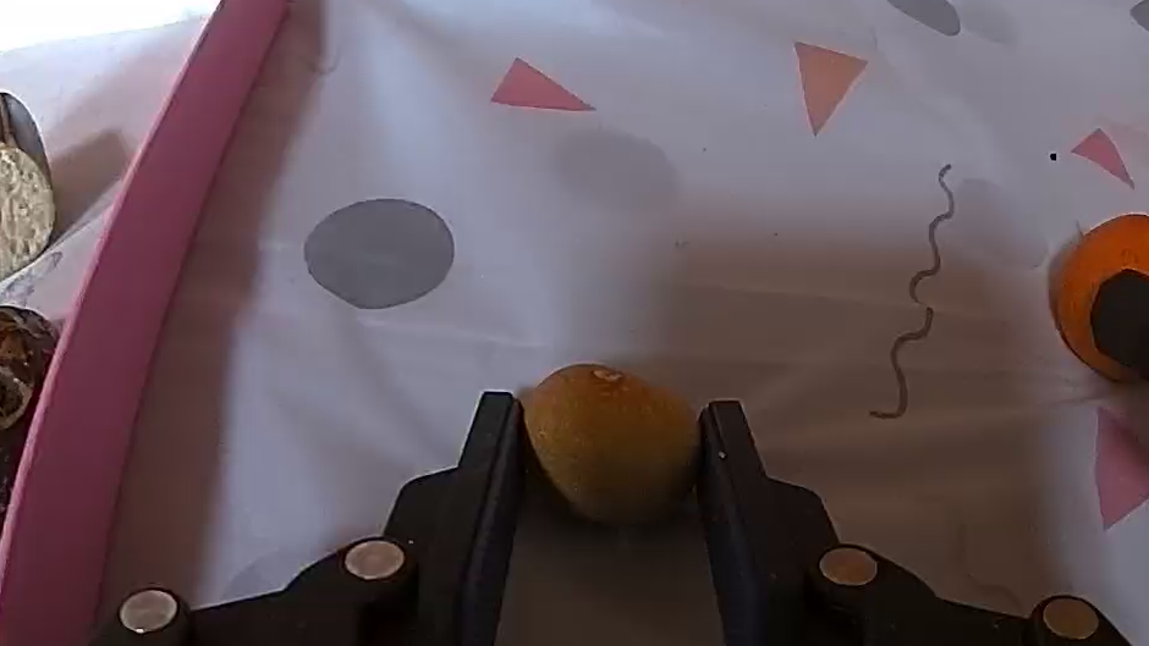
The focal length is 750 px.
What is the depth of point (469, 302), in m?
0.141
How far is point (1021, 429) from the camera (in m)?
0.132
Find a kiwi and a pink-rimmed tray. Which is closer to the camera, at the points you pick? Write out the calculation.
Kiwi: pixel (614, 437), depth ≈ 10.5 cm
Pink-rimmed tray: pixel (105, 40), depth ≈ 19.3 cm
Depths: 10.5 < 19.3
Answer: kiwi
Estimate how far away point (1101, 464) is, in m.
0.127
